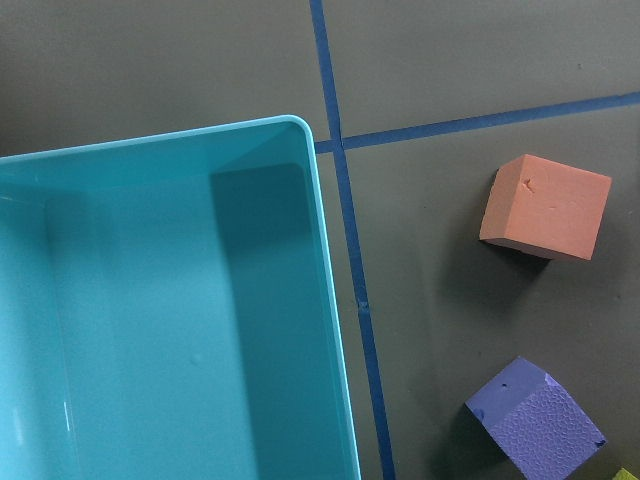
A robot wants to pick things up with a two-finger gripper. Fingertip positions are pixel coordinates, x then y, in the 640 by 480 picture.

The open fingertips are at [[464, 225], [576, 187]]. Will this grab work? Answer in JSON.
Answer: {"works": false, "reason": "finger_hits_object"}

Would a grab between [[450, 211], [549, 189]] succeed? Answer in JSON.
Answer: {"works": false, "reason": "finger_hits_object"}

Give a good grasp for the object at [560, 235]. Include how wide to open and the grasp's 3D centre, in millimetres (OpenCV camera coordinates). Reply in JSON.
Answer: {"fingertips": [[539, 270], [557, 158]], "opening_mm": 86, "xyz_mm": [173, -21, 353]}

